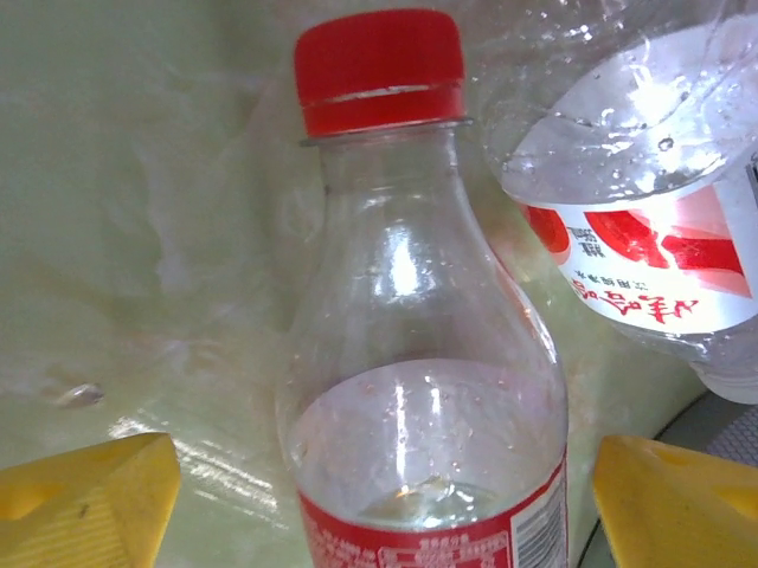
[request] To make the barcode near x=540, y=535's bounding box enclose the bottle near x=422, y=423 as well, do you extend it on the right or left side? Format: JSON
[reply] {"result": "left"}
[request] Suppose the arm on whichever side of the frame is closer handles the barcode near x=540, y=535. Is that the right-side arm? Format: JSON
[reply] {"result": "yes"}
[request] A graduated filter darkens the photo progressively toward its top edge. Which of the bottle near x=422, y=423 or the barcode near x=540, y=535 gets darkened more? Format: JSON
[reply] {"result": "the bottle"}
